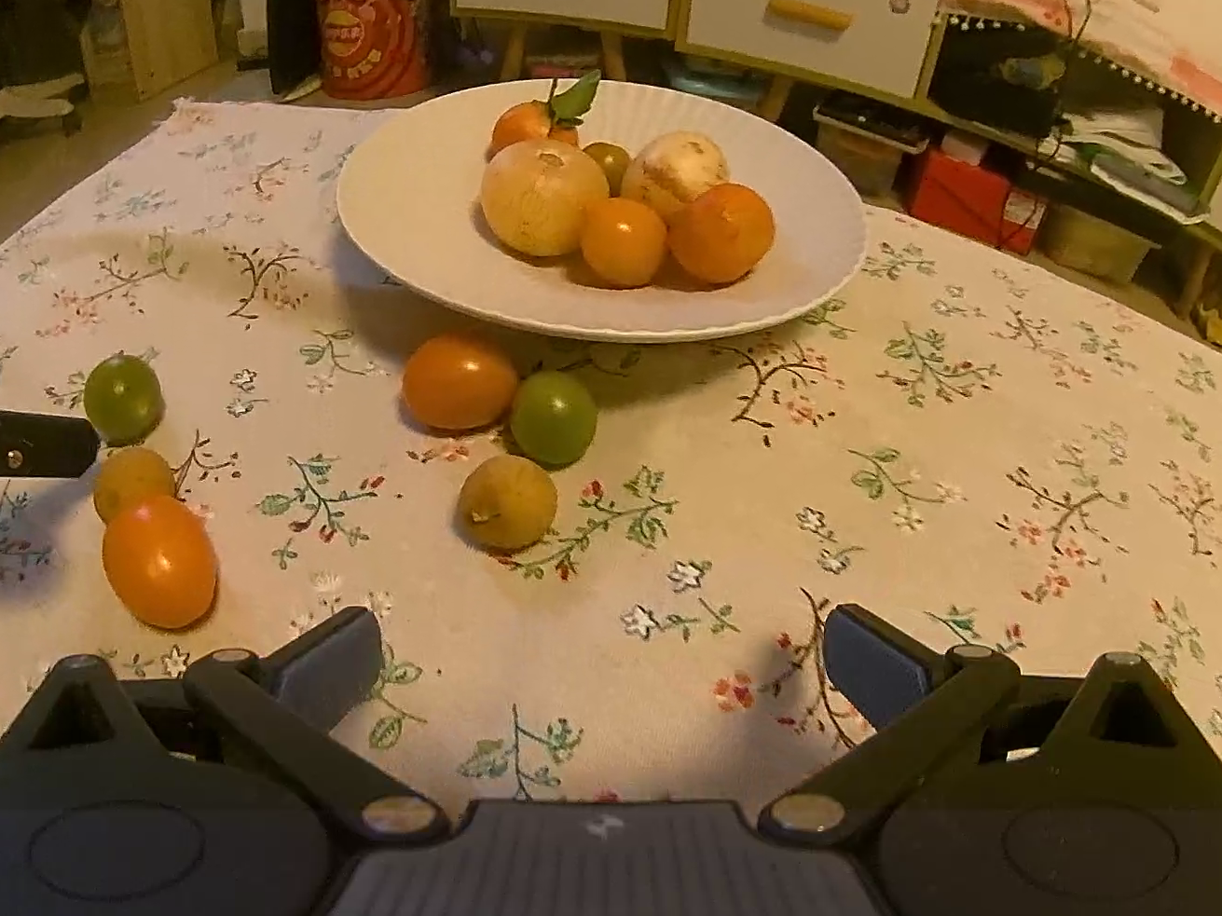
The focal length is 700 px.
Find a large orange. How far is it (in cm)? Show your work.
Location: (724, 232)
Edge pixels: (697, 197), (749, 270)
Size in the image = √((749 − 697)² + (270 − 197)²) = 90 px
Physical size ≈ 3.2 cm
Distance = focal length × physical size / size in the image = 700 × 3.2 / 90 = 24.9 cm
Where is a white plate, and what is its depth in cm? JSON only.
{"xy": [408, 185], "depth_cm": 26.6}
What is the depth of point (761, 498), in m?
0.202
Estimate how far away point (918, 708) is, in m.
0.072
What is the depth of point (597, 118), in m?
0.321
